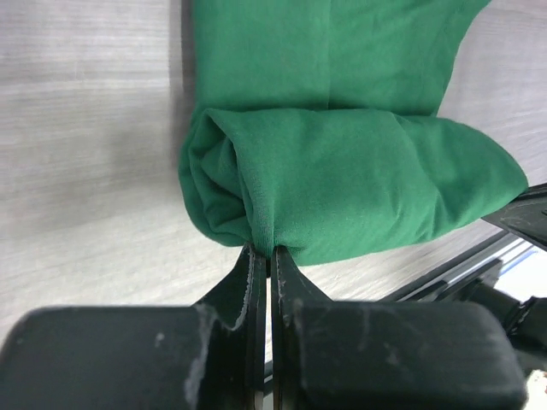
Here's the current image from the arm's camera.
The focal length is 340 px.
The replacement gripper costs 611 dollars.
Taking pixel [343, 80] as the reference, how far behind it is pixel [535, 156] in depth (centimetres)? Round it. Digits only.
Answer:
28
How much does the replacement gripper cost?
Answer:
The replacement gripper costs 611 dollars.
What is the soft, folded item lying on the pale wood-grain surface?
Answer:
It is a piece of green fabric.
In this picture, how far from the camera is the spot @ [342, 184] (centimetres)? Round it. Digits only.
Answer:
16
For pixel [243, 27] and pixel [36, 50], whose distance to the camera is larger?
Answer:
pixel [243, 27]
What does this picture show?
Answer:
A black gripper is pinching a folded green cloth on a light grey wood-grain surface, with another dark gripper-like part at the right.
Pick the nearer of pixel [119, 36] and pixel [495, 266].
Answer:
pixel [119, 36]
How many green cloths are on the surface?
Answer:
Just one.
